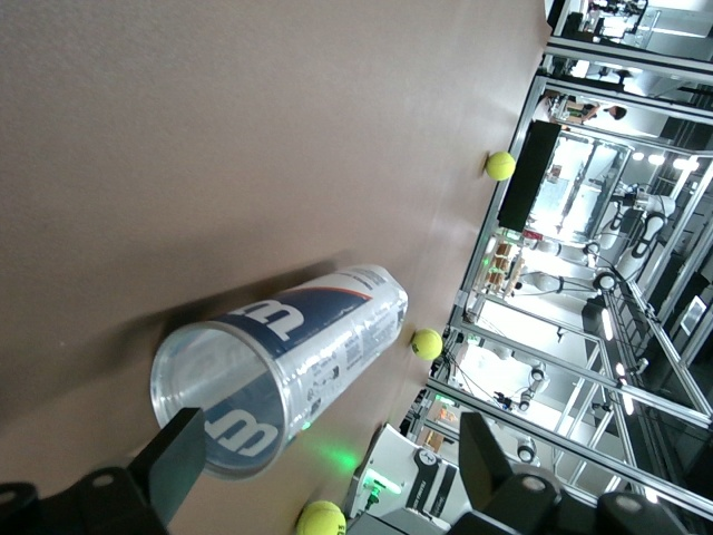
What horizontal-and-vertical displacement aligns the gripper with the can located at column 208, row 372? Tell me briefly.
Just 0.068 m to the left and 0.005 m up.

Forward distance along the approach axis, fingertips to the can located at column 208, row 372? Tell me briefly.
Roughly 0.058 m.

